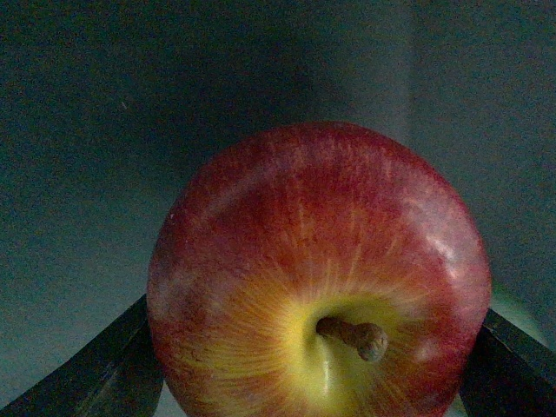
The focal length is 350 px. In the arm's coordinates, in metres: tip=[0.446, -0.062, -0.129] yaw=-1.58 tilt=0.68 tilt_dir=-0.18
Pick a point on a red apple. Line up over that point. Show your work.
Red apple: pixel (317, 279)
Going straight down, the gripper lands at: (305, 290)
Gap right in the picture ≈ -0.006 m (measured parallel to the ground, though from here the point appears right of the landing spot)
Gap up in the picture ≈ 0.005 m
Picture right, in the arm's axes = (cos(yaw), sin(yaw)) = (cos(-1.58), sin(-1.58)) = (-0.009, -1.000)
Picture up, in the arm's axes = (-sin(yaw), cos(yaw)) = (1.000, -0.009)
Move = gap right * picture right + gap up * picture up = -0.006 * (-0.009, -1.000) + 0.005 * (1.000, -0.009) = (0.005, 0.006) m
New position = tip + move = (0.446, -0.062) + (0.005, 0.006) = (0.451, -0.056) m
Distance to move = sqrt(0.005^2 + 0.006^2) = 0.008 m
Already lined up (within 0.02 m)? 0.008 < 0.02, so yes
